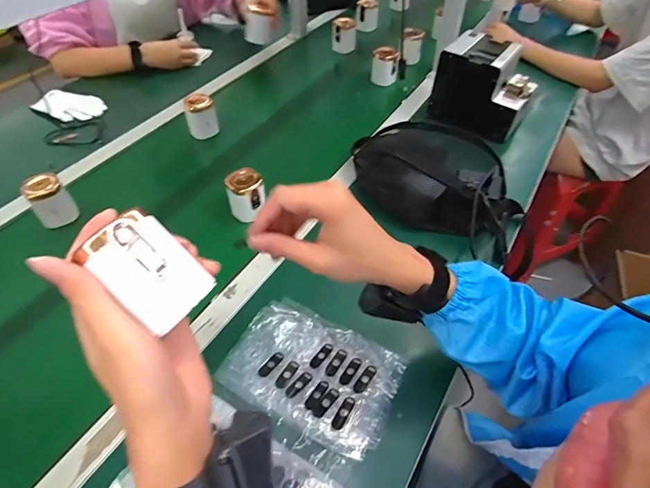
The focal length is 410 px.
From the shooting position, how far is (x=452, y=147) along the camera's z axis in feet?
2.497

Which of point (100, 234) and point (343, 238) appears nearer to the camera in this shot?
point (100, 234)

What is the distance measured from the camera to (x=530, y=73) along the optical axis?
107.4 centimetres

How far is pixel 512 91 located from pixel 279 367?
2.322 ft

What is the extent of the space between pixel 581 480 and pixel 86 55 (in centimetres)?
122.4

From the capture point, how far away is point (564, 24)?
4.058 feet

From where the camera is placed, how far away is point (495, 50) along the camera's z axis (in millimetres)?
841

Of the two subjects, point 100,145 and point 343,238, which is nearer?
point 343,238

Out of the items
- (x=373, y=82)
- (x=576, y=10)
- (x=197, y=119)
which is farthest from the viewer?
(x=576, y=10)

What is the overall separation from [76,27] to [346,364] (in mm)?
1105

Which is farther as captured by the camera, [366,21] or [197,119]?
[366,21]

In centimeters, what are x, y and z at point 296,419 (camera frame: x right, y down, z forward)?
(-3.2, 20.3, 47.0)

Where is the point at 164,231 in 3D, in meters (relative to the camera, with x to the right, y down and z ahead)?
(-0.108, -0.009, 0.274)

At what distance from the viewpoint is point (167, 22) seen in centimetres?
116.6

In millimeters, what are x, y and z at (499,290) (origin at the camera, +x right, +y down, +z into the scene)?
(172, 46, 402)

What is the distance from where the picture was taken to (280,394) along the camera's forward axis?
0.490 meters

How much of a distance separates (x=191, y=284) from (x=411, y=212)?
48.4 cm

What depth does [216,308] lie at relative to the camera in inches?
22.93

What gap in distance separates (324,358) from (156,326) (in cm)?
30.9

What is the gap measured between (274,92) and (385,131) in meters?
0.637

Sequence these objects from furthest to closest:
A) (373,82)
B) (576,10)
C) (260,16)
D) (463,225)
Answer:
(576,10) > (373,82) > (260,16) > (463,225)

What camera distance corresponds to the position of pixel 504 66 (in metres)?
0.791

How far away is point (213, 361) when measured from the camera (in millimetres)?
521
